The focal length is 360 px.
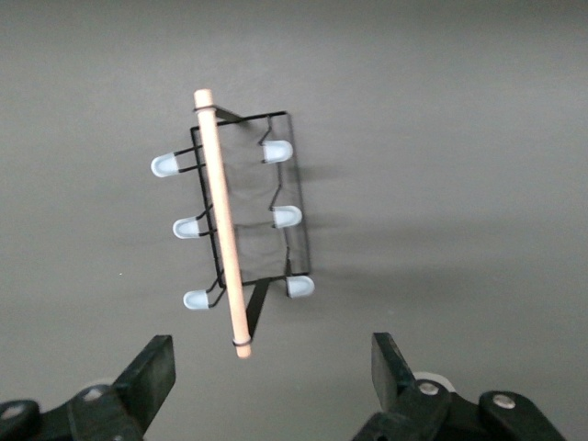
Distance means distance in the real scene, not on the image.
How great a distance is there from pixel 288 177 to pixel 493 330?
1.237ft

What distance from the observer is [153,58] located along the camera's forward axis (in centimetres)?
46.7

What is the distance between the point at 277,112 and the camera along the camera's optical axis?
1.553 ft

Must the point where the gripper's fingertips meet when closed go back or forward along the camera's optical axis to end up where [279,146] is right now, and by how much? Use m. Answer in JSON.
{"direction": "forward", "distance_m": 0.169}

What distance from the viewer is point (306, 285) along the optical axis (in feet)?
1.176

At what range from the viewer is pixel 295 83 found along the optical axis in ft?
1.537

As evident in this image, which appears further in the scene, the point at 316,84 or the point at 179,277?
the point at 179,277

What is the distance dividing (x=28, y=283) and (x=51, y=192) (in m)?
0.146

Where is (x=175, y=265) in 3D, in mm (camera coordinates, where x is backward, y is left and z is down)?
(-519, 178, 61)

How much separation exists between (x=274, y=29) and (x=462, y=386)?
58.1 centimetres

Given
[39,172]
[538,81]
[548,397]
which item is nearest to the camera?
[538,81]

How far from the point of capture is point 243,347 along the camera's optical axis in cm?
34.6

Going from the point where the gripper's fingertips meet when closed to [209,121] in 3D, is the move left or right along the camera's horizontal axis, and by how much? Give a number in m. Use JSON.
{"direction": "left", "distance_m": 0.063}

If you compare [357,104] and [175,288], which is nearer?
[357,104]

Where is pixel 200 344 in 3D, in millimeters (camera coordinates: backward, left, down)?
(-541, 146, 184)

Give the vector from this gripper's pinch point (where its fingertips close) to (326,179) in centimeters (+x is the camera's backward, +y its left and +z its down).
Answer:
(-32.7, -5.1, -12.4)

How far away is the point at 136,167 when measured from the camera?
494mm

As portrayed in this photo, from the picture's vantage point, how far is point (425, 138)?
1.565ft

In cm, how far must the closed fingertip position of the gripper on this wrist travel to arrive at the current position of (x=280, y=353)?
39.9

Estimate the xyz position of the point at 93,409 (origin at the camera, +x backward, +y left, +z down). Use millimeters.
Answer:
(-100, 57, 52)

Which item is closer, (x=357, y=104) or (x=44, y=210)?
(x=357, y=104)

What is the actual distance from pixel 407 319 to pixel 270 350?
0.210 m

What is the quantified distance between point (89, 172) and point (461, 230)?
0.529 metres

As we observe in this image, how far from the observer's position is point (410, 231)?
501mm

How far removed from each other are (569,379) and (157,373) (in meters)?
0.641

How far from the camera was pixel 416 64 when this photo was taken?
46.0cm

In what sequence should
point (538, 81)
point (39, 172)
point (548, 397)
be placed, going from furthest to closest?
point (548, 397)
point (39, 172)
point (538, 81)
